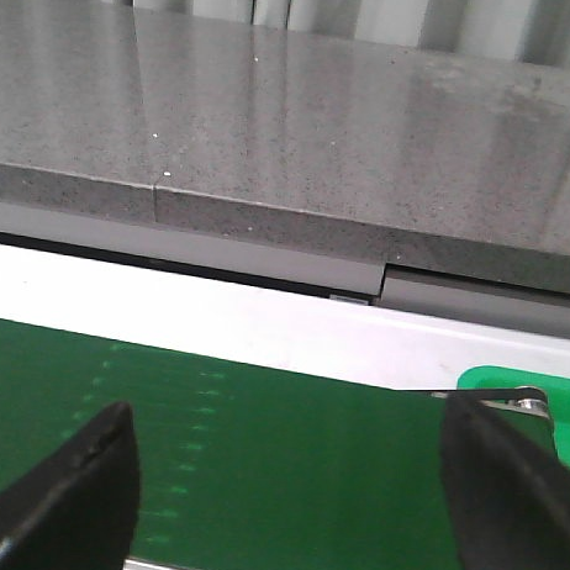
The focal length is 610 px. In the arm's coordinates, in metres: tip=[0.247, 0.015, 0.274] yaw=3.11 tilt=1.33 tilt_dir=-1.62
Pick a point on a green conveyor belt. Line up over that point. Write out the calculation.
Green conveyor belt: pixel (285, 479)
Spot straight below the gripper: below the image
Gap right in the image ≈ 0.009 m
Gap up in the image ≈ 0.141 m
Image right, in the arm's axes = (cos(yaw), sin(yaw)) = (cos(3.11), sin(3.11)) = (-1.000, 0.032)
Image up, in the arm's axes = (-sin(yaw), cos(yaw)) = (-0.032, -1.000)
Move = gap right * image right + gap up * image up = 0.009 * (-1.000, 0.032) + 0.141 * (-0.032, -1.000) = (-0.014, -0.141) m
Goal = tip + move = (0.247, 0.015) + (-0.014, -0.141) = (0.233, -0.126) m
Length of the move = sqrt((-0.014)^2 + (-0.141)^2) = 0.142 m
Lined up before moving (within 0.02 m)? 0.142 >= 0.02, so no
